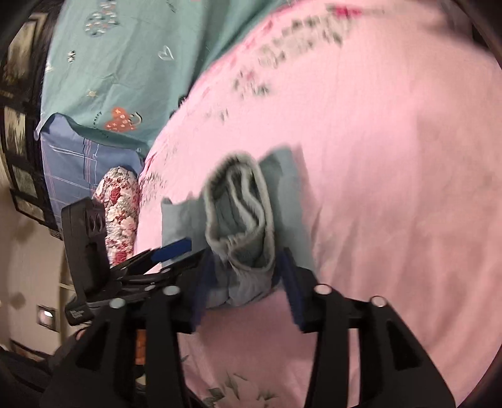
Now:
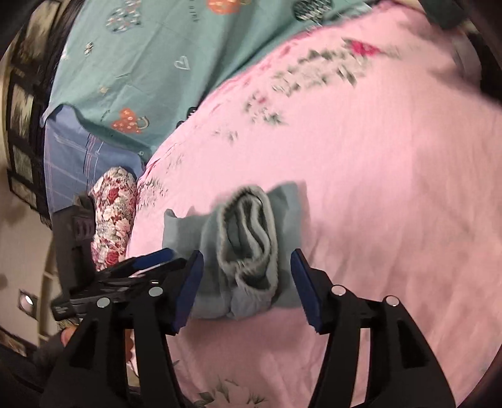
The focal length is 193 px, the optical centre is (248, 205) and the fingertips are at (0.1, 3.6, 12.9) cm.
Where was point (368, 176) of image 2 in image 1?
[368, 131]
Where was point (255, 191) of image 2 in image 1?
[243, 158]
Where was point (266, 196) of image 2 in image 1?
[257, 165]
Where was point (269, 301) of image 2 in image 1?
[269, 282]
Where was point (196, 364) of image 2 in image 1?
[205, 358]
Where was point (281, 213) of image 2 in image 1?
[275, 180]
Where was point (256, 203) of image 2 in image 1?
[246, 172]
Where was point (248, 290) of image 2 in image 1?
[243, 270]
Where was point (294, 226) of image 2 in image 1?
[291, 193]
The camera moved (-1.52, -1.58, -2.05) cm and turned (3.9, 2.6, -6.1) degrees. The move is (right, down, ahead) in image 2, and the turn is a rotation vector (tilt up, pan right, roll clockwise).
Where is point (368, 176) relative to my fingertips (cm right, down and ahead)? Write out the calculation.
Match in image 1: (368, 131)
Lens distortion: too large to triangulate
Depth ≈ 16.4 cm
Right of the camera ≈ 11.9 cm
Down from the camera ≈ -2.8 cm
Offset = (right, down, depth) - fingertips = (11.9, -2.8, 16.4) - (0.1, 3.6, 12.9) = (11.8, -6.4, 3.5) cm
Would the fingertips close on that exact spot? no
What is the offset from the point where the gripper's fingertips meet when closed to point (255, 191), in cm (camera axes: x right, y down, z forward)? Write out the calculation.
Match in image 1: (243, 158)
Lens distortion: small
Corrected for the turn = (243, 158) rotated by (-3.9, -2.6, 6.1) degrees = (239, 171)
Disparity in y = 171 - 191 = -20 px
Pixels from centre = 171 - 205 = -34 px
Depth = (focal length × move down - pixels from centre × move ahead) / disparity = (193 × (-1.58) - (-34) × (-2.05)) / (-20) = (-304.94 - 69.7) / (-20) = -374.64 / (-20) = 18.7 cm
Right of the camera = (x - centre x) × depth / focal length = (255 - 248) × 18.7 / 193 = 0.7 cm
Down from the camera = (y - centre y) × depth / focal length = (191 - 205) × 18.7 / 193 = -1.4 cm
Offset = (right, down, depth) - fingertips = (0.7, -1.4, 18.7) - (0.1, 3.6, 12.9) = (0.6, -5.0, 5.8) cm
Would the fingertips close on that exact spot? no
